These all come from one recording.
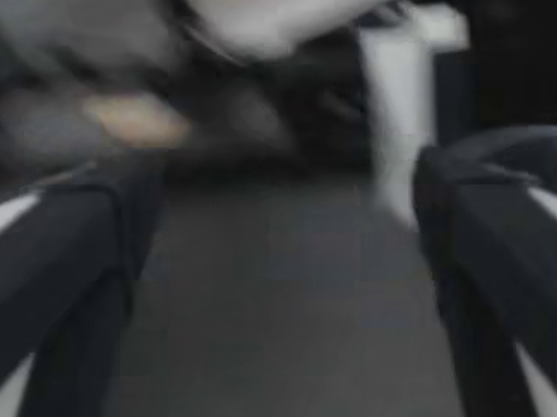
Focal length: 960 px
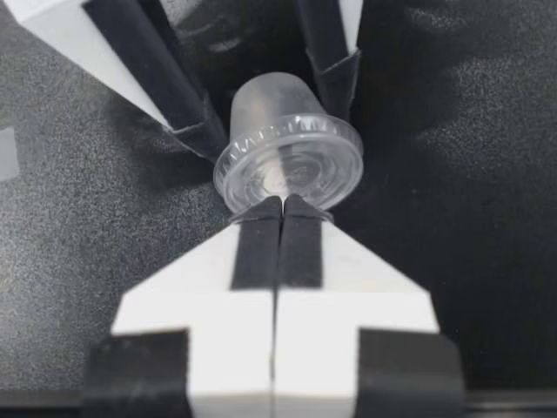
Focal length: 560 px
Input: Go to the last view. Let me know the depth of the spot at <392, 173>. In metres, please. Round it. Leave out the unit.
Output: 0.19
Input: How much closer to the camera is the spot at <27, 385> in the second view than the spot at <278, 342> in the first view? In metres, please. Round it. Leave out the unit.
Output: 0.32
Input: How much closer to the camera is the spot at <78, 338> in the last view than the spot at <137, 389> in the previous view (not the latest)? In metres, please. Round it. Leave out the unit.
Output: 0.32
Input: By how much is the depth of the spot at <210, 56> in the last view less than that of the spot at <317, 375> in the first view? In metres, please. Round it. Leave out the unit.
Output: 0.28
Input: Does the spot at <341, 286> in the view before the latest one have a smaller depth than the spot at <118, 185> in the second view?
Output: No
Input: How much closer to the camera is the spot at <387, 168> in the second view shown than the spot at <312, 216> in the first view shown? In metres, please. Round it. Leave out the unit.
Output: 0.44
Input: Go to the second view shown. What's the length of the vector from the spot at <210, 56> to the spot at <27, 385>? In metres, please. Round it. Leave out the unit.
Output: 0.14
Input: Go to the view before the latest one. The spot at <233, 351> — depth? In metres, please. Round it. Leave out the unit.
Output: 0.53
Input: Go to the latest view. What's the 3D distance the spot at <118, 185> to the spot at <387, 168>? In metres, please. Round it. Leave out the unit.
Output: 0.10
